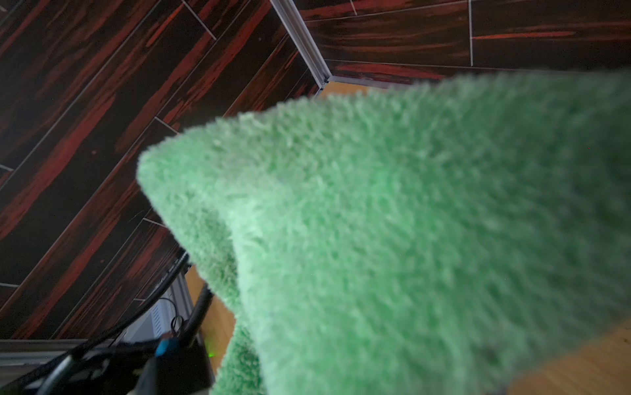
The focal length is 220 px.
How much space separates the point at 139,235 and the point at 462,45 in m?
0.853

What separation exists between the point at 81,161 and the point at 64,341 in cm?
48.3

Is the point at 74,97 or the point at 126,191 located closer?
the point at 74,97

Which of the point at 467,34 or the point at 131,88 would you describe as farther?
the point at 131,88

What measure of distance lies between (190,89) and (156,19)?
13.3 centimetres

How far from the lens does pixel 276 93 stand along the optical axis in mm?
697

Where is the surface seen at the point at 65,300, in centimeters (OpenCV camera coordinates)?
(-65.0, 25.1, 56.6)

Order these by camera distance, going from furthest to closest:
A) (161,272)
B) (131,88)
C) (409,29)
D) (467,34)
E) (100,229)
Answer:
(161,272), (100,229), (131,88), (409,29), (467,34)

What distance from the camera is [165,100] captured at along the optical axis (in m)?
0.530

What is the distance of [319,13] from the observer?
1.807ft

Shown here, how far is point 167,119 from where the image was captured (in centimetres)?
54.8

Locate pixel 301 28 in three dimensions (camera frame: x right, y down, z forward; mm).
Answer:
(-51, -447, 635)

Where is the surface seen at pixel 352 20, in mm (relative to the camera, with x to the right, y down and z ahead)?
(75, -367, 497)

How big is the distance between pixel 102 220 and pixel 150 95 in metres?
0.312

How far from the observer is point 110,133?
0.493 metres

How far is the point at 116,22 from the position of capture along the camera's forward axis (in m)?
0.434

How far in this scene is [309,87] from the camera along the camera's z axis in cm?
76.3

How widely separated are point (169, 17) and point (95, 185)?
393 mm

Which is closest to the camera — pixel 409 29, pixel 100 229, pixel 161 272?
pixel 409 29

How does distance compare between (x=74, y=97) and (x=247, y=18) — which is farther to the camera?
(x=247, y=18)

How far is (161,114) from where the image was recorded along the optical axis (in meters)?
0.536

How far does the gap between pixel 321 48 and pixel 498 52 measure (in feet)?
1.518

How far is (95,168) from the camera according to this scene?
501 millimetres
